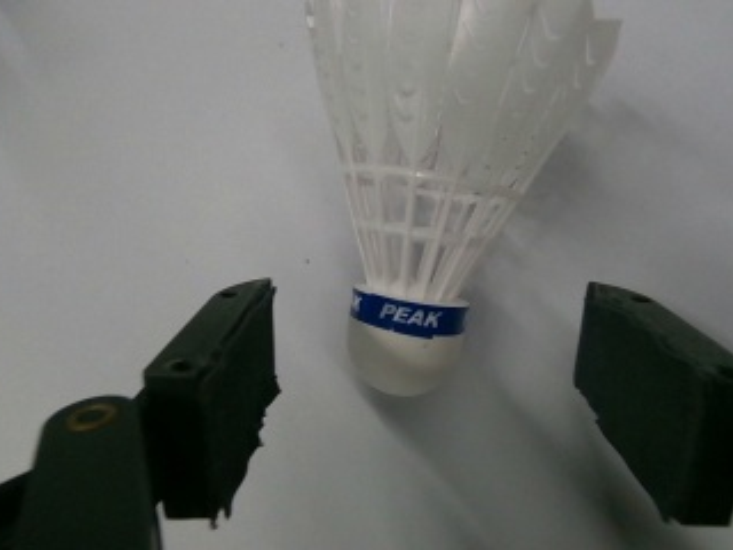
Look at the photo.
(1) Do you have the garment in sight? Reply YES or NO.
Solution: NO
(2) Estimate the camera's range to point (150,232). Give it in cm.
Solution: 15.7
(3) Point to the shuttlecock, then give the depth in cm.
Solution: (431,230), 9.5 cm
